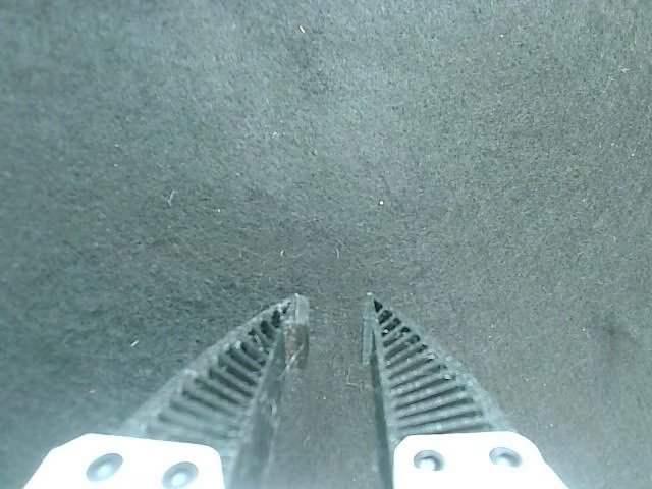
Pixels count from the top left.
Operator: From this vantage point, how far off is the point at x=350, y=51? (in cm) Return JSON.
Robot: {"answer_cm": 15.1}
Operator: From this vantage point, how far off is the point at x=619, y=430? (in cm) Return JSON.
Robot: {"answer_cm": 16.2}
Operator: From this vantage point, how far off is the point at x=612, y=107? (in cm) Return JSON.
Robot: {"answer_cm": 17.6}
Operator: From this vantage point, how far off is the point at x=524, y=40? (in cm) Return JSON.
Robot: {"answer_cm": 16.8}
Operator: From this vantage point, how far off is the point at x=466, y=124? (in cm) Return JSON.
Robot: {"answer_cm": 15.9}
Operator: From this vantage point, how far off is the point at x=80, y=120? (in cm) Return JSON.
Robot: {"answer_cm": 12.9}
